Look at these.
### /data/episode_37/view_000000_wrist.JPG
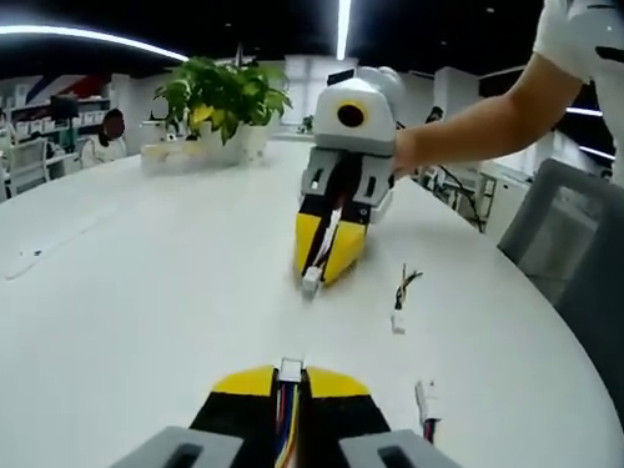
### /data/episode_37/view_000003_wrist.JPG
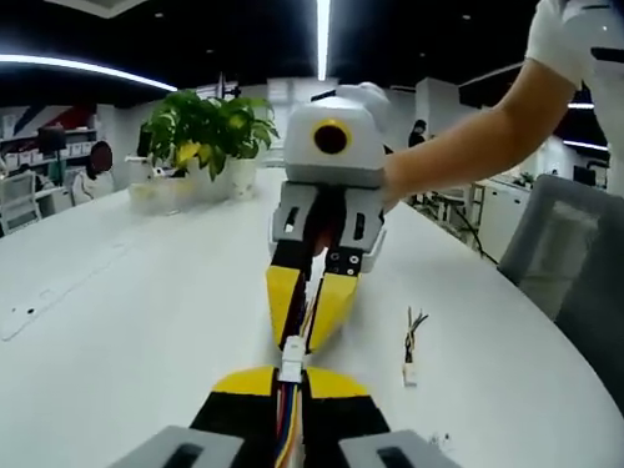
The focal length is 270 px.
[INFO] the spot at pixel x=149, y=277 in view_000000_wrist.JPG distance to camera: 18.6 centimeters.
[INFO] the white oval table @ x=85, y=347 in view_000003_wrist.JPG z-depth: 14.2 centimeters.
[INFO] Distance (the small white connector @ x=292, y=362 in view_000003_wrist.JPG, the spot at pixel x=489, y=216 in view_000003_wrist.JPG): 310.3 centimeters.
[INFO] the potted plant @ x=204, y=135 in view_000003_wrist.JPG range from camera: 56.8 centimeters.
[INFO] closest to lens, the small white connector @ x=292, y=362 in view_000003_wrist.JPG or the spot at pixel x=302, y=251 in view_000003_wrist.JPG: The small white connector @ x=292, y=362 in view_000003_wrist.JPG.
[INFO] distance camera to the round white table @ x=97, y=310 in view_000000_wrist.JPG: 13.8 centimeters.
